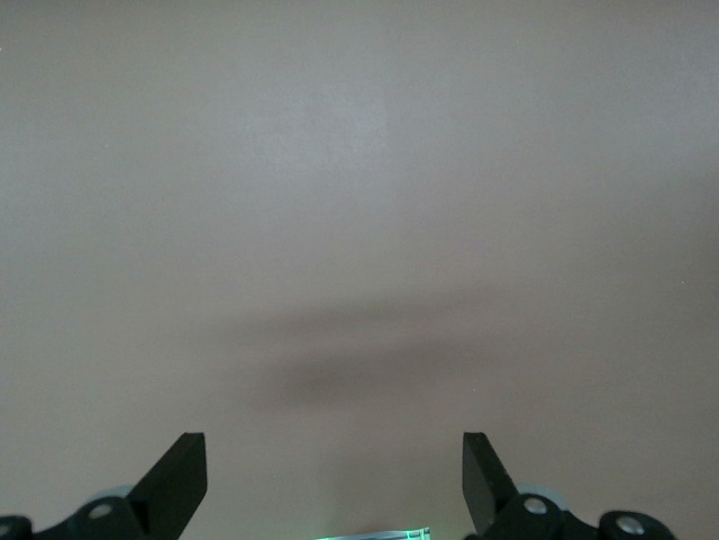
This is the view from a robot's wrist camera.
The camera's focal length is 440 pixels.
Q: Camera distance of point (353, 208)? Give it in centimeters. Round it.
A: The camera is 61 cm from point (353, 208).
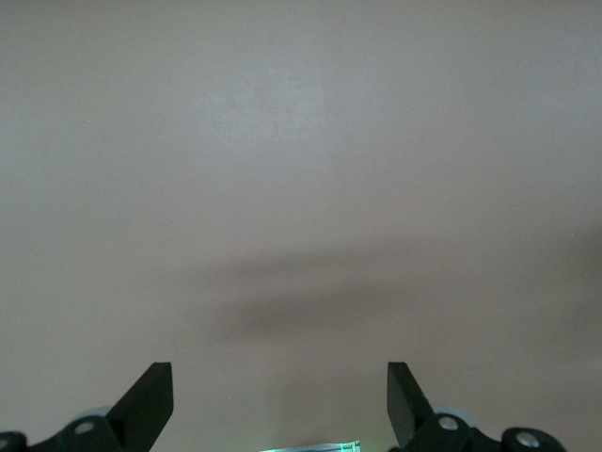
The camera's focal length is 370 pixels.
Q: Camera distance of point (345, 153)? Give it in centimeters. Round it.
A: The camera is 60 cm from point (345, 153).
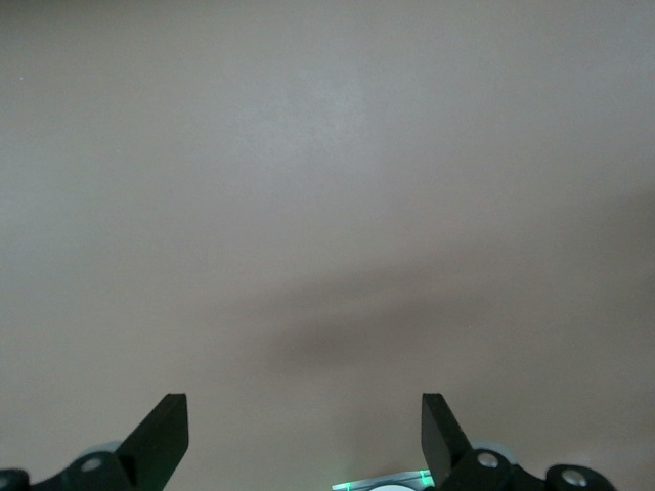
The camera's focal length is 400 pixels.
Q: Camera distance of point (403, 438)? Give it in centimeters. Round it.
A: The camera is 67 cm from point (403, 438).
